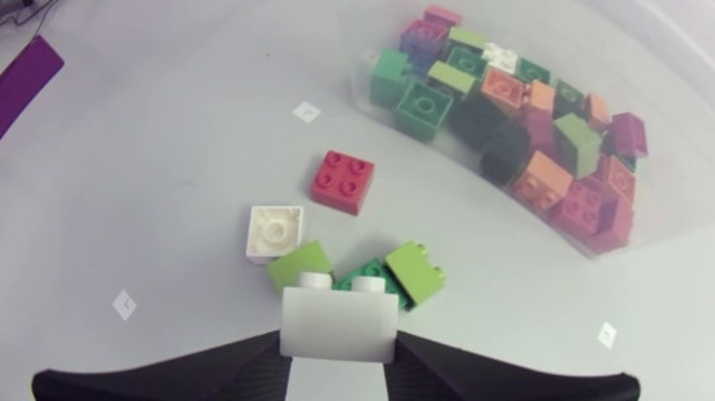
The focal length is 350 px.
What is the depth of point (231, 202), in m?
0.234
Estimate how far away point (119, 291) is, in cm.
21.6
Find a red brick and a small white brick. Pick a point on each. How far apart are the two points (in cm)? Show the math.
Red brick: at (342, 180), depth ≈ 21.4 cm
Small white brick: at (274, 229), depth ≈ 20.6 cm
Difference in the image plane ≈ 5.1 cm
Depth difference = 21.4 − 20.6 = 0.8 cm
Total distance = √(difference in the image plane² + depth difference²) = √(5.1² + 0.8²) = 5.2 cm
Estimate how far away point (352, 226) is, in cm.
22.5
